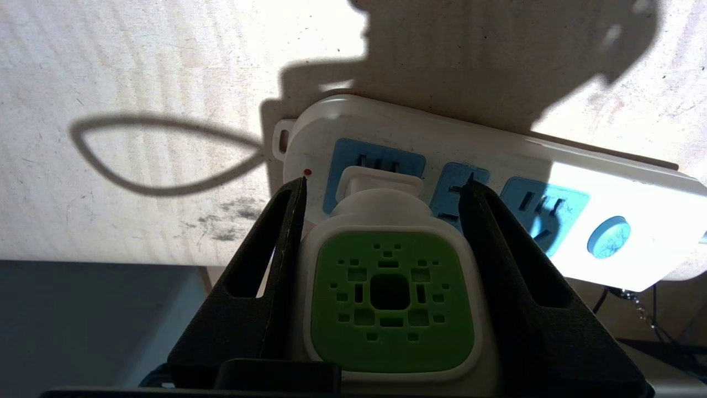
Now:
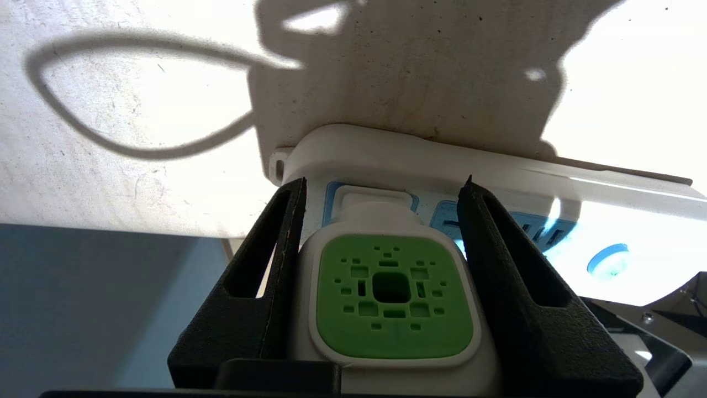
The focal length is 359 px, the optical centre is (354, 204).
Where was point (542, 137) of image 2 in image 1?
hidden
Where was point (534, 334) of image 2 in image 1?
on the gripper
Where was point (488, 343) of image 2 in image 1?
on the gripper
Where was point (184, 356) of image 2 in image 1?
on the gripper
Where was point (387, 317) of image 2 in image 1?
on the gripper
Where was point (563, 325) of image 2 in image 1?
on the gripper
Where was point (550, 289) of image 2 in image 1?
on the gripper
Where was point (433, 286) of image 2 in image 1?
on the gripper
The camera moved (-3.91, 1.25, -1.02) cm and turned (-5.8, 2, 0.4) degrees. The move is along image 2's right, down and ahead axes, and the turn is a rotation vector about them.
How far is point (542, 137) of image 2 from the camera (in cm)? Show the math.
Same point in image 1: hidden, so can't triangulate
Depth ≈ 15.8 cm
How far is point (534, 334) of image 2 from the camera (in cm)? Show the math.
Same point in image 1: it moves with the camera, so can't triangulate
Depth ≈ 7.0 cm
